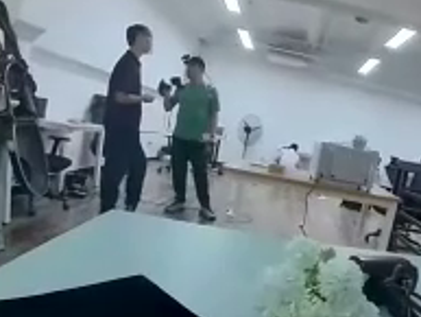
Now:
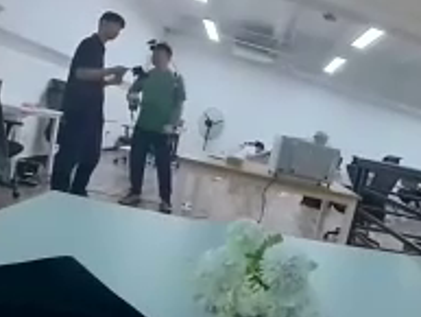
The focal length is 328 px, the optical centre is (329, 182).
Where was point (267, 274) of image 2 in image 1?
[324, 287]
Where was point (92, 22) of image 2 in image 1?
[125, 38]
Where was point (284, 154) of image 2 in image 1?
[324, 159]
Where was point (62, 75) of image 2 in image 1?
[103, 91]
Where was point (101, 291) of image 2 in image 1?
[174, 306]
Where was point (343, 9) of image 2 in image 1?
[374, 12]
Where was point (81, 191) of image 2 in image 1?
[134, 205]
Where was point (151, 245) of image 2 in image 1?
[211, 260]
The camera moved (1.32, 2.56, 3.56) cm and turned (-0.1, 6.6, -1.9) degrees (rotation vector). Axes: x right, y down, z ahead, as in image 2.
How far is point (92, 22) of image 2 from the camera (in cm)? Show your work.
In image 1: (125, 38)
Lens distortion: too large to triangulate
Depth ≈ 380.3 cm
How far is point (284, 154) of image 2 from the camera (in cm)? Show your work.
In image 1: (324, 159)
Lens distortion: small
With the camera's turn undone = (324, 159) rotated by (0.1, -6.6, 1.9) degrees = (287, 157)
Shift in x = 287 − 284 = 3 px, too small to triangulate
Depth ≈ 206.3 cm
